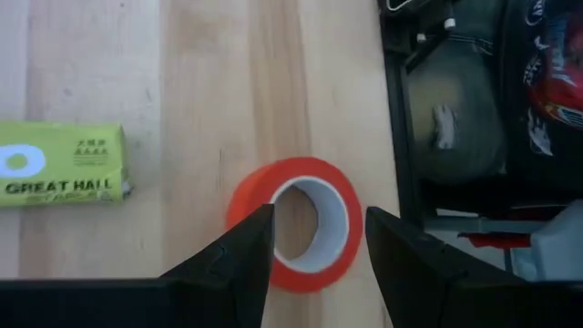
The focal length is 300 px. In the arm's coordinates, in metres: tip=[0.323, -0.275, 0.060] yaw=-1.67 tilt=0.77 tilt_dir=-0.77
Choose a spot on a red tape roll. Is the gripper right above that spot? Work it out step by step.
Red tape roll: pixel (296, 223)
Where the gripper would land: (274, 221)
Error right in the image ≈ 0.012 m
Error up in the image ≈ -0.001 m
Image right, in the arm's axes = (cos(yaw), sin(yaw)) = (cos(-1.67), sin(-1.67)) = (-0.099, -0.995)
Image up, in the arm's axes = (-sin(yaw), cos(yaw)) = (0.995, -0.099)
Move = error right · image right + error up · image up = 0.012 · (-0.099, -0.995) + (-0.001) · (0.995, -0.099) = (-0.002, -0.012) m
Goal = tip + move = (0.323, -0.275) + (-0.002, -0.012) = (0.321, -0.287) m
Distance to move = √((-0.002)² + (-0.012)²) = 0.012 m
Lined up (within 0.02 m)? 0.012 < 0.02, so yes
